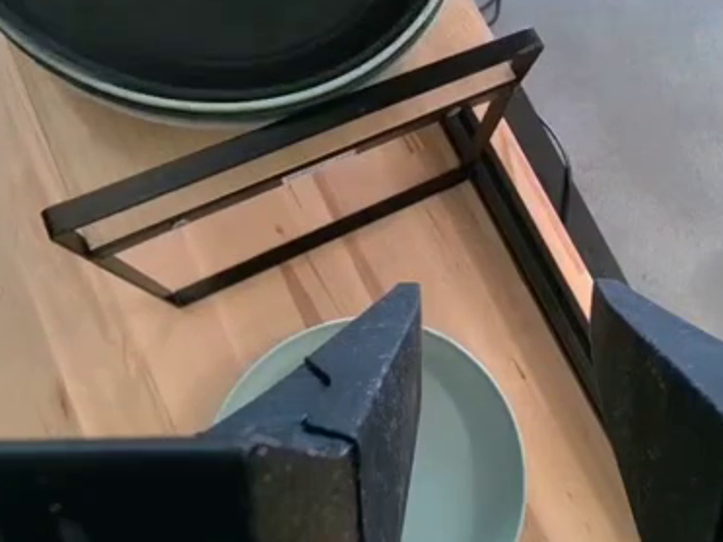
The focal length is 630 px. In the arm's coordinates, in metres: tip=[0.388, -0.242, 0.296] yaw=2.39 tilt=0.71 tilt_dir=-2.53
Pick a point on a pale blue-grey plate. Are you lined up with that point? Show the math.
Pale blue-grey plate: pixel (467, 482)
Spot straight below the gripper: (384, 388)
Error right in the image ≈ 0.053 m
Error up in the image ≈ -0.056 m
Image right, in the arm's axes = (cos(yaw), sin(yaw)) = (cos(2.39), sin(2.39)) = (-0.731, 0.683)
Image up, in the arm's axes = (-sin(yaw), cos(yaw)) = (-0.683, -0.731)
Move = error right · image right + error up · image up = 0.053 · (-0.731, 0.683) + (-0.056) · (-0.683, -0.731) = (0.000, 0.077) m
New position = tip + move = (0.388, -0.242) + (0.000, 0.077) = (0.388, -0.165) m
Length of the move = √(0.000² + 0.077²) = 0.077 m
Lined up (within 0.02 m)? 0.077 ≥ 0.02, so no
